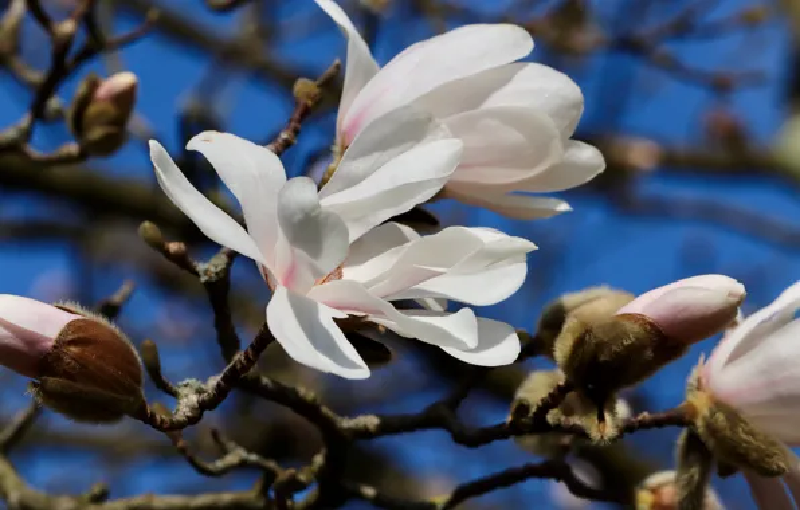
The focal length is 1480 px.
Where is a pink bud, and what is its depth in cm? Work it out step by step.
Pixel: (690, 306)
Edge pixels: (618, 314), (744, 298)
Size in pixels = sqrt((744 - 618)^2 + (314 - 298)^2) = 127 px
Actual size ≈ 2.7 cm
Distance from the camera = focal length * actual size / size in pixels = 1480 * 2.7 / 127 = 31.5 cm
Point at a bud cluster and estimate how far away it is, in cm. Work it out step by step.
Pixel: (102, 112)
Edge pixels: (87, 153), (118, 73)
Size in pixels = sqrt((118 - 87)^2 + (153 - 73)^2) = 86 px
Actual size ≈ 2.5 cm
Distance from the camera = focal length * actual size / size in pixels = 1480 * 2.5 / 86 = 43.0 cm
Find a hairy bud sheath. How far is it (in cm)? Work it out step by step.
Pixel: (644, 334)
Edge pixels: (565, 373), (742, 286)
Size in pixels = sqrt((742 - 565)^2 + (373 - 286)^2) = 197 px
Actual size ≈ 4.2 cm
Distance from the camera = focal length * actual size / size in pixels = 1480 * 4.2 / 197 = 31.6 cm
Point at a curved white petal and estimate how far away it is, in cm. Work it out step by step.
Pixel: (435, 69)
Edge pixels: (345, 116), (521, 27)
Size in pixels = sqrt((521 - 345)^2 + (116 - 27)^2) = 197 px
Actual size ≈ 4.5 cm
Distance from the camera = focal length * actual size / size in pixels = 1480 * 4.5 / 197 = 33.8 cm
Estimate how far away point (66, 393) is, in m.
0.30
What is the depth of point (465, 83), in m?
0.33
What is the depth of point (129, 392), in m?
0.31
